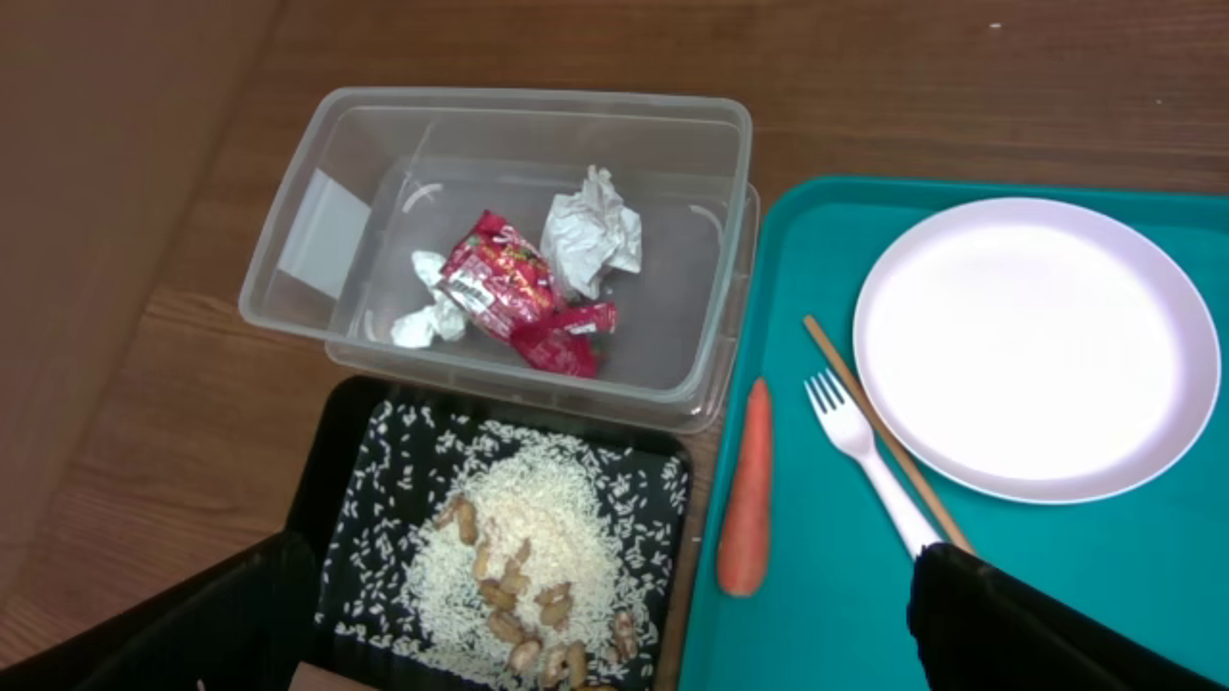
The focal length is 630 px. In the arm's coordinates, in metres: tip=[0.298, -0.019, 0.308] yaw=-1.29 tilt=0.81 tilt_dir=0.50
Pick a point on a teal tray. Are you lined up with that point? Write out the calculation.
Teal tray: at (1124, 555)
Where the gripper would land, going straight down: (725, 564)
Gap right in the image ≈ 0.212 m
Gap up in the image ≈ 0.006 m
Image right, in the arm's axes = (cos(yaw), sin(yaw)) = (cos(-1.29), sin(-1.29)) = (0.277, -0.961)
Image up, in the arm's axes = (-sin(yaw), cos(yaw)) = (0.961, 0.277)
Move = gap right × image right + gap up × image up = 0.212 × (0.277, -0.961) + 0.006 × (0.961, 0.277) = (0.064, -0.202) m
Target = tip + move = (0.298, -0.019) + (0.064, -0.202) = (0.362, -0.221) m
Distance to move = √(0.064² + (-0.202)²) = 0.212 m
Lined up (within 0.02 m)? 0.212 ≥ 0.02, so no
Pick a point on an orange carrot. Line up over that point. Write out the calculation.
Orange carrot: at (749, 507)
Where the gripper would land, going straight down: (725, 564)
Gap right in the image ≈ 0.015 m
Gap up in the image ≈ 0.032 m
Image right, in the arm's axes = (cos(yaw), sin(yaw)) = (cos(-1.29), sin(-1.29)) = (0.277, -0.961)
Image up, in the arm's axes = (-sin(yaw), cos(yaw)) = (0.961, 0.277)
Move = gap right × image right + gap up × image up = 0.015 × (0.277, -0.961) + 0.032 × (0.961, 0.277) = (0.035, -0.006) m
Target = tip + move = (0.298, -0.019) + (0.035, -0.006) = (0.333, -0.025) m
Distance to move = √(0.035² + (-0.006)²) = 0.036 m
Lined up already (within 0.02 m)? 0.036 ≥ 0.02, so no
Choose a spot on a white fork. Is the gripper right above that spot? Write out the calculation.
White fork: at (842, 421)
Where the gripper would land, going straight down: (725, 564)
Gap right in the image ≈ 0.074 m
Gap up in the image ≈ 0.084 m
Image right, in the arm's axes = (cos(yaw), sin(yaw)) = (cos(-1.29), sin(-1.29)) = (0.277, -0.961)
Image up, in the arm's axes = (-sin(yaw), cos(yaw)) = (0.961, 0.277)
Move = gap right × image right + gap up × image up = 0.074 × (0.277, -0.961) + 0.084 × (0.961, 0.277) = (0.101, -0.048) m
Target = tip + move = (0.298, -0.019) + (0.101, -0.048) = (0.399, -0.067) m
Distance to move = √(0.101² + (-0.048)²) = 0.112 m
Lined up (within 0.02 m)? 0.112 ≥ 0.02, so no
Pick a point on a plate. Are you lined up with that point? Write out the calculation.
Plate: at (1039, 348)
Where the gripper would land, going straight down: (725, 564)
Gap right in the image ≈ 0.192 m
Gap up in the image ≈ 0.124 m
Image right, in the arm's axes = (cos(yaw), sin(yaw)) = (cos(-1.29), sin(-1.29)) = (0.277, -0.961)
Image up, in the arm's axes = (-sin(yaw), cos(yaw)) = (0.961, 0.277)
Move = gap right × image right + gap up × image up = 0.192 × (0.277, -0.961) + 0.124 × (0.961, 0.277) = (0.172, -0.150) m
Target = tip + move = (0.298, -0.019) + (0.172, -0.150) = (0.470, -0.169) m
Distance to move = √(0.172² + (-0.150)²) = 0.228 m
Lined up (within 0.02 m)? 0.228 ≥ 0.02, so no
